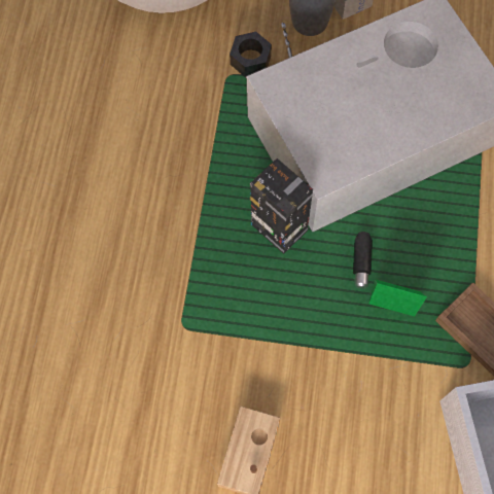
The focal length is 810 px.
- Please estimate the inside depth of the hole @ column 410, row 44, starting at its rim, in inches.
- 0.6in
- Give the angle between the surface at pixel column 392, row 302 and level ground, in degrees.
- 90 degrees
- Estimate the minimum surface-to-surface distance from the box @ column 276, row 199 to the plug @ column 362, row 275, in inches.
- 1.8in
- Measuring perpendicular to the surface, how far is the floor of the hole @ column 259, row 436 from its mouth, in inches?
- 0.3in
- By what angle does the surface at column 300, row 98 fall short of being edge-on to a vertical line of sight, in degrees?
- 90 degrees
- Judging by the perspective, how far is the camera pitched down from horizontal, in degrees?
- 69 degrees
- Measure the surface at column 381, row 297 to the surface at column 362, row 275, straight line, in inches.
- 1.2in
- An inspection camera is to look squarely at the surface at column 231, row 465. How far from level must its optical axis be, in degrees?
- 90 degrees
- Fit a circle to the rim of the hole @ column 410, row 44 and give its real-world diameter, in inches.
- 2.0in
